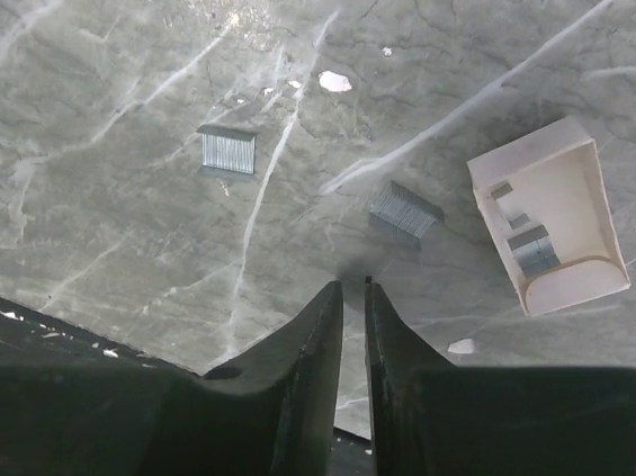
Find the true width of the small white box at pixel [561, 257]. approximately 1.3 in
